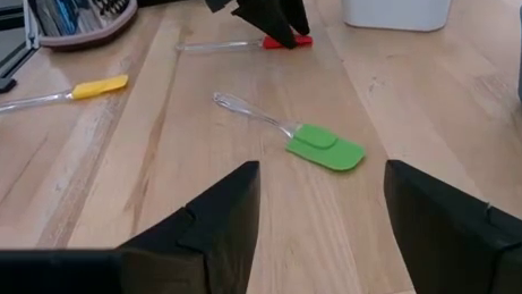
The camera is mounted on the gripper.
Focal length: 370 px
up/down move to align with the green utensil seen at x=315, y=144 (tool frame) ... down: 3 in
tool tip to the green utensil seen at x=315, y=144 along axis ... 7 in
